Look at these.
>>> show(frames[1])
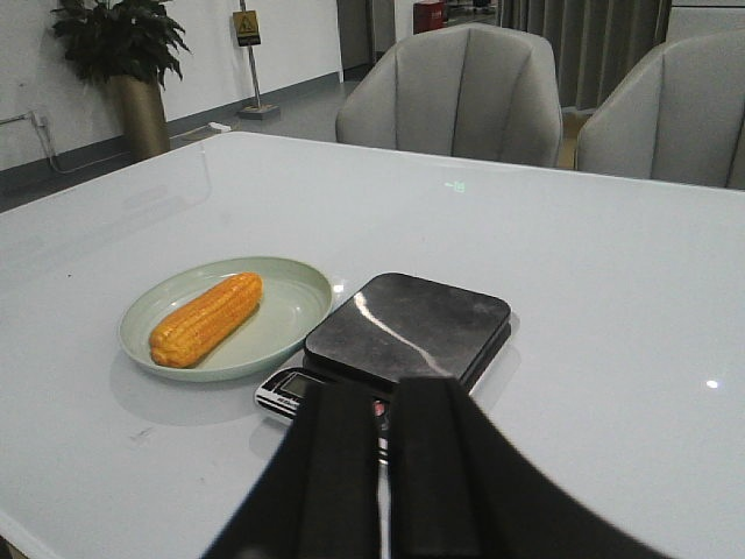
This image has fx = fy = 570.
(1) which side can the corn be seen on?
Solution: Left.
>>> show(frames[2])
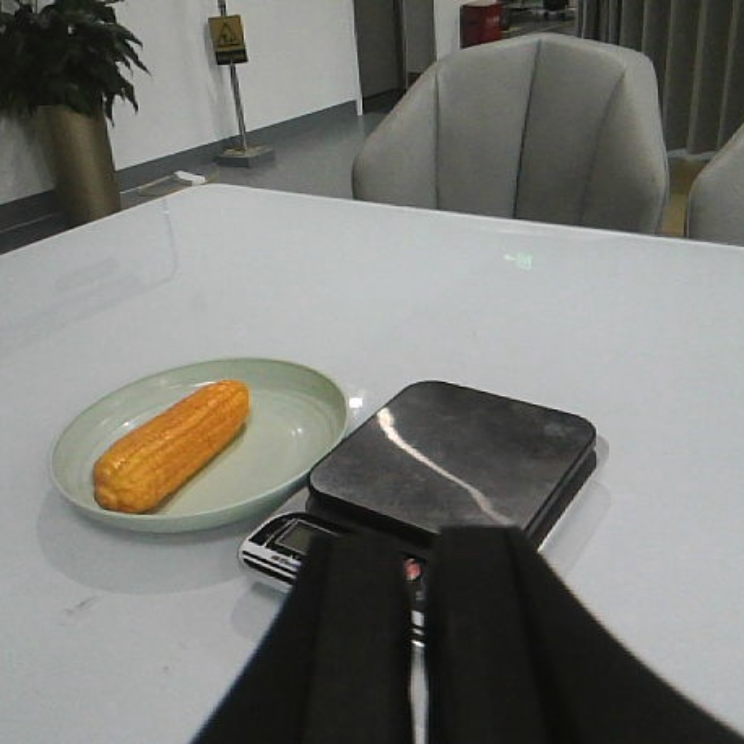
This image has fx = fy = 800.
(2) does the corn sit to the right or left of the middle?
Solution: Left.
